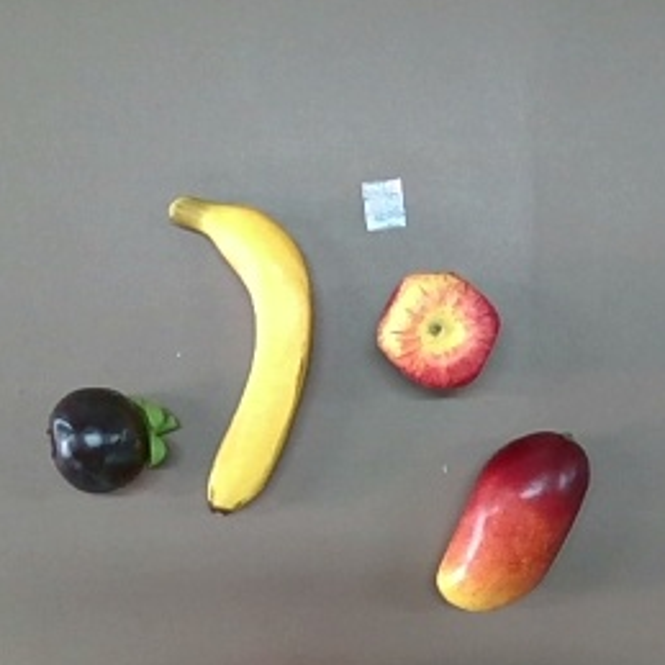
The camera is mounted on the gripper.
**A person facing the same way as the camera: which side of the apple at (437, 327) is the yellow banana at (247, 237) on for them, right or left?**
Left

**Seen from the camera, which direction should I sweep my arm to get from the apple at (437, 327) over to the yellow banana at (247, 237): right or left?**
Left

